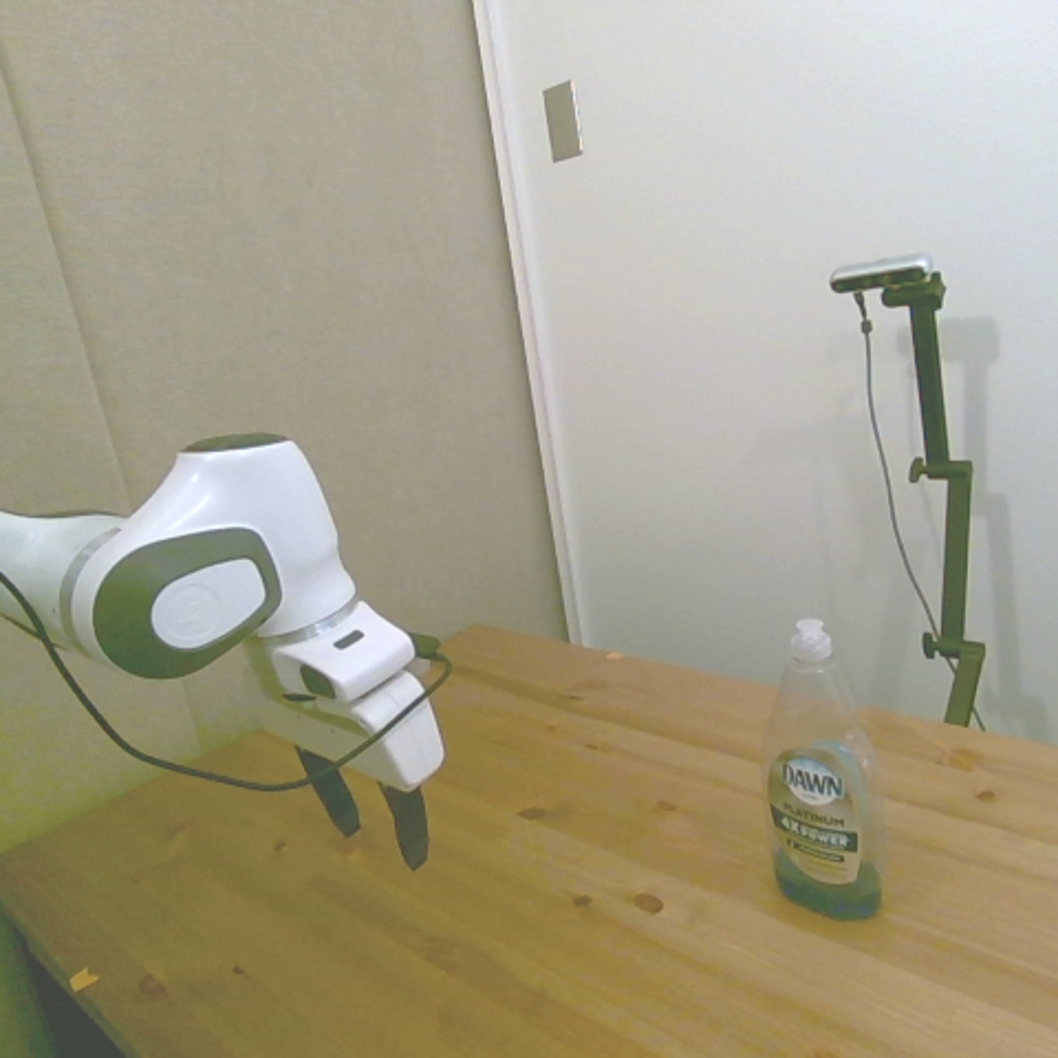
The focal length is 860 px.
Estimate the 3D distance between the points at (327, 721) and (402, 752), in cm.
8.4
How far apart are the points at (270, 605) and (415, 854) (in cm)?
24.2
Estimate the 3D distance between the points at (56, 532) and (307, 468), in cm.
16.5
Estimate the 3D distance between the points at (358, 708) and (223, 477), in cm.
17.4
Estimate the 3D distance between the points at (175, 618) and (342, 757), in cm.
18.8
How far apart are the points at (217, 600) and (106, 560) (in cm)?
6.5
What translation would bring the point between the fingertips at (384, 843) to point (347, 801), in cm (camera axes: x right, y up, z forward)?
-3.6, 2.9, 1.7
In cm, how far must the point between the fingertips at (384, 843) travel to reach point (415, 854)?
5.0
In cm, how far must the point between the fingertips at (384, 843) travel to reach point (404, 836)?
6.4
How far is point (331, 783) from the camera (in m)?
0.709
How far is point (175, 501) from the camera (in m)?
0.539
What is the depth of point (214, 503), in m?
0.545
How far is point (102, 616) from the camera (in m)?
0.497
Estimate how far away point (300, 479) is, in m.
0.584
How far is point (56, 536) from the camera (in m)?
0.567
